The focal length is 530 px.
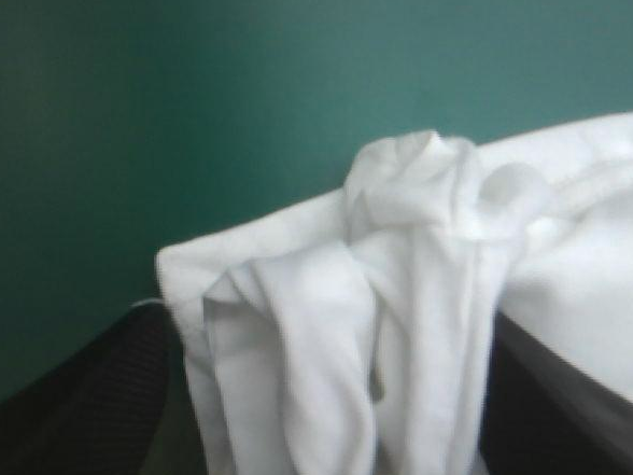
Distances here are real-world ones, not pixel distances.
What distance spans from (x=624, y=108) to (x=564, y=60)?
0.066 feet

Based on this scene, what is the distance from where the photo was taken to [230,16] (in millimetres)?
148

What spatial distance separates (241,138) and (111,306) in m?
0.06

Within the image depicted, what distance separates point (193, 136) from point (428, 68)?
68 millimetres

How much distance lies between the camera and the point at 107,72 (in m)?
0.15

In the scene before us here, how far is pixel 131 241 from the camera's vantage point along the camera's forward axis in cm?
14.6

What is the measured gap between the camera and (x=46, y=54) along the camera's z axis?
150 mm

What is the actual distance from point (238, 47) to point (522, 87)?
7.9 cm

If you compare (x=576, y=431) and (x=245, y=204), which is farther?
(x=245, y=204)

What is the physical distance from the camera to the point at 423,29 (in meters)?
0.14

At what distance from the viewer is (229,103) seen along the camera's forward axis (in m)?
0.15

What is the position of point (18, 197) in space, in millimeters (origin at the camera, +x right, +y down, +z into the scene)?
(-83, -11, 149)

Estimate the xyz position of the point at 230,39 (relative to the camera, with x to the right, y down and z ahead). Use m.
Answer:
(-0.024, -0.056, 0.147)

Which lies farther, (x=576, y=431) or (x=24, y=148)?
(x=24, y=148)

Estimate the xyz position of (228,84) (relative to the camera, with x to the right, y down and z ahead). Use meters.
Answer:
(-0.025, -0.043, 0.148)

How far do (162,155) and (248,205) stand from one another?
0.092ft

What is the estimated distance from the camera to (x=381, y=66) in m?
0.14

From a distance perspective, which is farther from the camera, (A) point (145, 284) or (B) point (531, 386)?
(A) point (145, 284)

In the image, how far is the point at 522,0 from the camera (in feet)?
0.47

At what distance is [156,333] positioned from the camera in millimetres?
112
